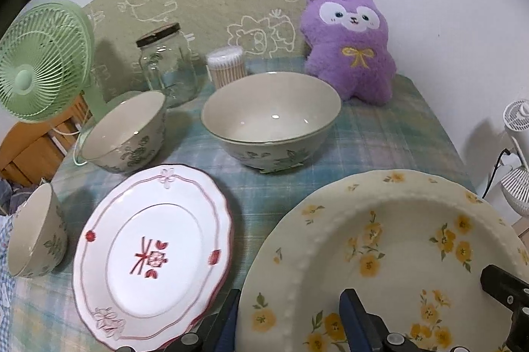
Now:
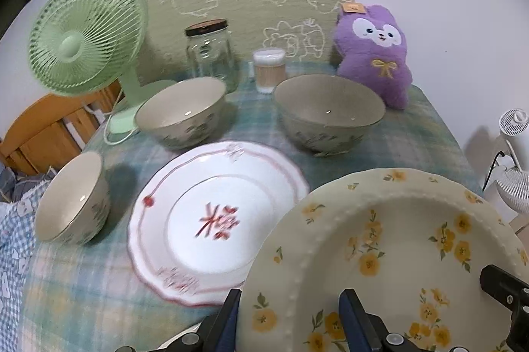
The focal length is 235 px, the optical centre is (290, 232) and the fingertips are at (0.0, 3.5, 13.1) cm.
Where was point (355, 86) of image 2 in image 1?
[308, 82]
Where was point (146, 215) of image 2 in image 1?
[88, 251]
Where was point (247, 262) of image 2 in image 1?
[174, 303]
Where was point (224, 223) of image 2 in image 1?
[155, 259]
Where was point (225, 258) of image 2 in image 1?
[154, 300]
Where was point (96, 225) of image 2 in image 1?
[53, 258]
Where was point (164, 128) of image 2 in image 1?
[103, 157]
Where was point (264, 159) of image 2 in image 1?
[194, 185]
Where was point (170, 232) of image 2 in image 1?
[110, 267]
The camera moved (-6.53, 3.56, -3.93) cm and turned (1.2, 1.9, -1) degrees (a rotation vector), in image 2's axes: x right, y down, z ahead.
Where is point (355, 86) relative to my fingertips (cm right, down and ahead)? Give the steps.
Match in image 1: (308, 82)
Lens distortion: too large to triangulate
Estimated depth: about 24.5 cm
Right of the camera: about 8.1 cm
Down from the camera: about -18.3 cm
From the fingertips = (right, down, depth) - fingertips = (8.1, -18.3, 24.5) - (0.0, 3.5, 13.1) = (8.1, -21.8, 11.4) cm
Between the fingers? no
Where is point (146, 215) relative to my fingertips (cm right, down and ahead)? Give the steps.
Match in image 1: (88, 251)
Lens distortion: too large to triangulate
Estimated depth: about 20.2 cm
Right of the camera: about -14.4 cm
Down from the camera: about -1.7 cm
From the fingertips = (right, down, depth) - fingertips = (-14.4, -1.7, 20.2) - (0.0, 3.5, 13.1) = (-14.4, -5.2, 7.1) cm
Between the fingers? no
